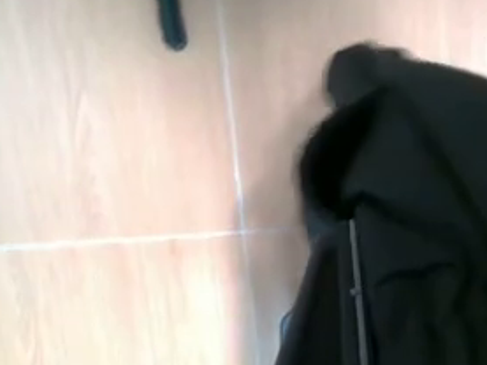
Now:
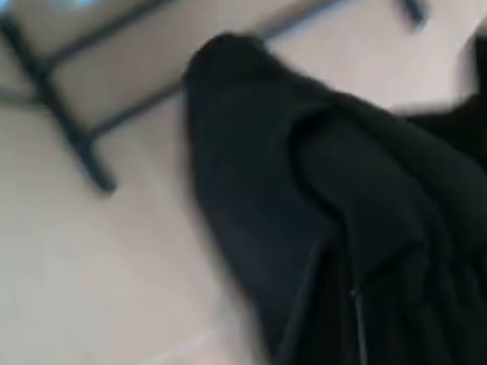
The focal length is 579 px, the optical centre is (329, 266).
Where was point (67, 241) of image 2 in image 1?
[113, 80]
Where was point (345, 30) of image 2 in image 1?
out of view
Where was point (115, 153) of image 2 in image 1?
[194, 8]
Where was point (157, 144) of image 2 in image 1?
[248, 18]
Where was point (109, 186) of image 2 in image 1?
[180, 41]
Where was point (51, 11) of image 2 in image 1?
out of view
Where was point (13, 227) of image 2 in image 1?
[63, 42]
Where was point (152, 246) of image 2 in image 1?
[197, 121]
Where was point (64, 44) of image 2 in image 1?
out of view
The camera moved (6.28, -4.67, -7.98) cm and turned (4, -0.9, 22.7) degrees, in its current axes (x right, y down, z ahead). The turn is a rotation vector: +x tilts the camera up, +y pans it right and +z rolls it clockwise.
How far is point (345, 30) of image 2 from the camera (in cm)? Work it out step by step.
Same point in image 1: out of view, so can't triangulate
Depth ≈ 121.5 cm
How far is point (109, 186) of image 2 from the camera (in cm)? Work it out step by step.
Same point in image 1: (180, 41)
Lens distortion: small
Corrected for the turn = (180, 41) rotated by (-4, 0.9, -22.7) degrees = (127, 157)
Disparity in y = 157 − 186 = -29 px
Pixels from centre = 157 − 266 = -109 px
Depth = (focal length × move down − pixels from centre × move ahead) ÷ disparity = (579 × (-4.67) − (-109) × (-7.98)) ÷ (-29) = (-2703.93 − 869.82) ÷ (-29) = -3573.75 ÷ (-29) = 123.2 cm
